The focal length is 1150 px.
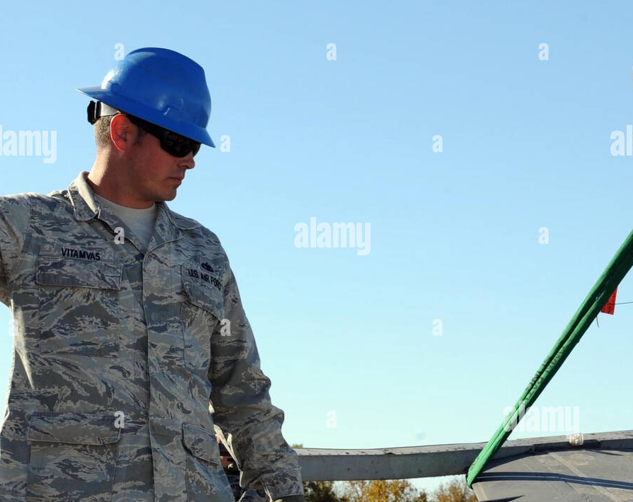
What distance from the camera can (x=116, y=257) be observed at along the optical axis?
4.08 metres

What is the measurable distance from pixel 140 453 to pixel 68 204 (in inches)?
37.6

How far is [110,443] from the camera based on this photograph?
3795 millimetres

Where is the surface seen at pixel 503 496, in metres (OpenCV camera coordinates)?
(1.10, 1.44, 6.73)

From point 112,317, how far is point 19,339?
1.05ft

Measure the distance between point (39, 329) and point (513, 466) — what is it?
5.03 metres

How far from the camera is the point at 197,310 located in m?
4.23

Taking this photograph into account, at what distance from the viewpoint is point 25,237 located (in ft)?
13.0

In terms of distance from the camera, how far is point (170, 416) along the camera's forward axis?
393cm

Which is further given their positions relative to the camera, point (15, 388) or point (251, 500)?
point (251, 500)

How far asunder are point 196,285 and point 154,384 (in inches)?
18.4

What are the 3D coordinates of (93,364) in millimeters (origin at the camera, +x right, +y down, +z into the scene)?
(-743, 379, 3849)

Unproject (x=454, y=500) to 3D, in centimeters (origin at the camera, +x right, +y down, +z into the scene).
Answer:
(241, 436, 2006)

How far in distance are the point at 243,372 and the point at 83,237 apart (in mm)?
835

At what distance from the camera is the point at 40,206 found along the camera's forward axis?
408cm

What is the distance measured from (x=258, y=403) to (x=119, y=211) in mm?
902

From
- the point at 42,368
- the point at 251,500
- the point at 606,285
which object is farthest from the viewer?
the point at 251,500

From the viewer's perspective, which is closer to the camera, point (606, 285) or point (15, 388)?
point (15, 388)

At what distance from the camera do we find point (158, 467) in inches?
151

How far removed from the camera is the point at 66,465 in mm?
3729

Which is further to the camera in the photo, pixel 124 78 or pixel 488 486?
pixel 488 486

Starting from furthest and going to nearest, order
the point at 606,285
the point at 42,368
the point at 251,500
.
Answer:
the point at 251,500
the point at 606,285
the point at 42,368

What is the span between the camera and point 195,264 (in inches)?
169
